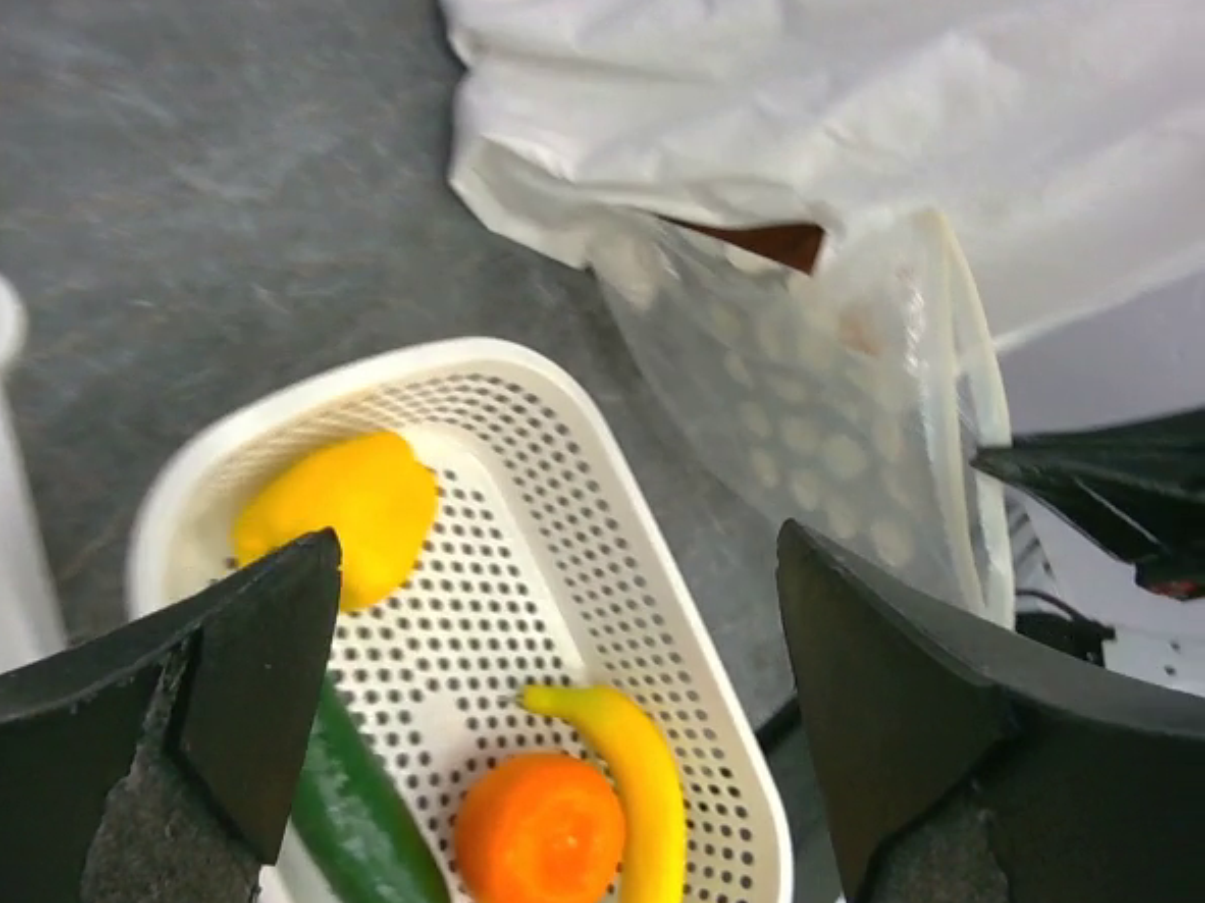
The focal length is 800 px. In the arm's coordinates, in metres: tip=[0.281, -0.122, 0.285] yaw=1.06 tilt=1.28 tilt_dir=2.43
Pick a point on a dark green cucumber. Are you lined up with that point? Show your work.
Dark green cucumber: at (355, 826)
Where the gripper would land, going straight down: (223, 652)
Error right in the picture ≈ 0.054 m
Error up in the picture ≈ -0.073 m
Picture right, in the arm's axes = (cos(yaw), sin(yaw)) = (cos(1.06), sin(1.06)) = (0.489, 0.872)
Picture up, in the arm's axes = (-sin(yaw), cos(yaw)) = (-0.872, 0.489)
Move = error right · picture right + error up · picture up = 0.054 · (0.489, 0.872) + (-0.073) · (-0.872, 0.489) = (0.090, 0.011) m
Goal = tip + move = (0.281, -0.122) + (0.090, 0.011) = (0.371, -0.111) m
Length of the move = √(0.090² + 0.011²) = 0.091 m
Lined up (within 0.02 m)? 0.091 ≥ 0.02, so no
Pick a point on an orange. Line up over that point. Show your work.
Orange: at (541, 822)
Where the gripper would land, going straight down: (223, 652)
Error right in the picture ≈ 0.139 m
Error up in the picture ≈ -0.074 m
Picture right, in the arm's axes = (cos(yaw), sin(yaw)) = (cos(1.06), sin(1.06)) = (0.489, 0.872)
Picture up, in the arm's axes = (-sin(yaw), cos(yaw)) = (-0.872, 0.489)
Move = error right · picture right + error up · picture up = 0.139 · (0.489, 0.872) + (-0.074) · (-0.872, 0.489) = (0.132, 0.085) m
Goal = tip + move = (0.281, -0.122) + (0.132, 0.085) = (0.413, -0.037) m
Length of the move = √(0.132² + 0.085²) = 0.157 m
Lined up already (within 0.02 m)? 0.157 ≥ 0.02, so no
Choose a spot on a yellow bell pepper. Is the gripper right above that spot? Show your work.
Yellow bell pepper: at (363, 490)
Where the gripper would land, going straight down: (223, 652)
Error right in the picture ≈ 0.036 m
Error up in the picture ≈ 0.067 m
Picture right, in the arm's axes = (cos(yaw), sin(yaw)) = (cos(1.06), sin(1.06)) = (0.489, 0.872)
Picture up, in the arm's axes = (-sin(yaw), cos(yaw)) = (-0.872, 0.489)
Move = error right · picture right + error up · picture up = 0.036 · (0.489, 0.872) + 0.067 · (-0.872, 0.489) = (-0.041, 0.064) m
Goal = tip + move = (0.281, -0.122) + (-0.041, 0.064) = (0.240, -0.058) m
Length of the move = √((-0.041)² + 0.064²) = 0.076 m
Lined up (within 0.02 m)? 0.076 ≥ 0.02, so no
